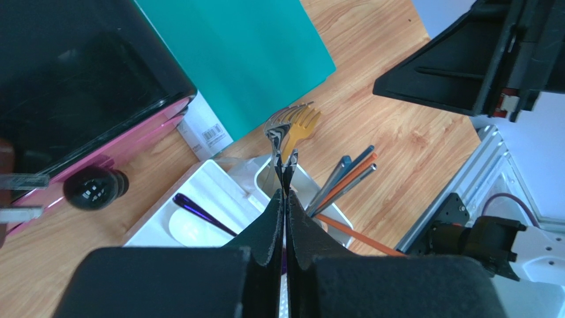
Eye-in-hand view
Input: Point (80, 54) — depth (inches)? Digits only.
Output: 6.5
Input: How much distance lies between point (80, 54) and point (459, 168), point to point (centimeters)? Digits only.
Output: 64.4
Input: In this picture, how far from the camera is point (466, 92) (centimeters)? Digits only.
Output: 19.0
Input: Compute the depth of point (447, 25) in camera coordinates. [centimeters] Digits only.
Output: 57.1
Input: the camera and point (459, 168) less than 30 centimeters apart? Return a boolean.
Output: false
